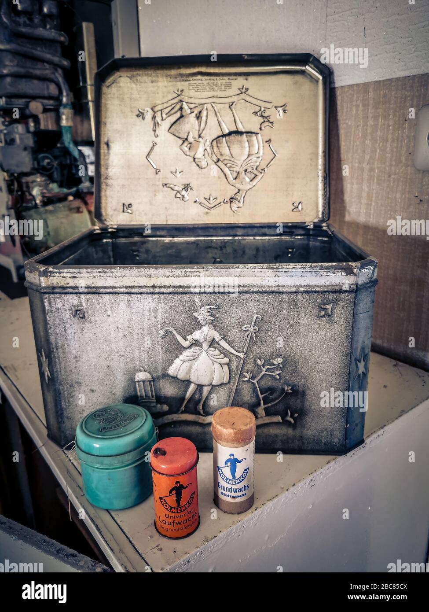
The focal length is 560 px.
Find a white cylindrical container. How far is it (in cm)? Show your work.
Location: (234, 459)
Endpoints: (232, 406), (234, 513)
Size in the image = √((234 - 232)² + (513 - 406)²) = 107 px
Physical size ≈ 7.8 cm
Depth = focal length · physical size / size in the image = 560 · 7.8 / 107 = 40.8 cm
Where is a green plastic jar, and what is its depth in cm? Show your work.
Location: (115, 455)
Endpoints: (114, 509), (117, 404)
Size in the image = √((117 - 114)² + (509 - 404)²) = 105 px
Physical size ≈ 8.0 cm
Depth = focal length · physical size / size in the image = 560 · 8.0 / 105 = 42.7 cm
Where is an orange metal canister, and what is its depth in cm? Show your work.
Location: (175, 486)
Endpoints: (172, 437), (177, 538)
Size in the image = √((177 - 172)² + (538 - 437)²) = 101 px
Physical size ≈ 7.1 cm
Depth = focal length · physical size / size in the image = 560 · 7.1 / 101 = 39.4 cm
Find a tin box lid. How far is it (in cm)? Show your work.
Location: (213, 140)
Endpoints: (97, 145), (327, 134)
Size in the image = √((327 - 97)² + (145 - 134)²) = 230 px
Physical size ≈ 25.3 cm
Depth = focal length · physical size / size in the image = 560 · 25.3 / 230 = 61.6 cm
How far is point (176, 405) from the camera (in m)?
0.46
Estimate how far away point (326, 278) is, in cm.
41.6
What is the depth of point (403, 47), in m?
0.55
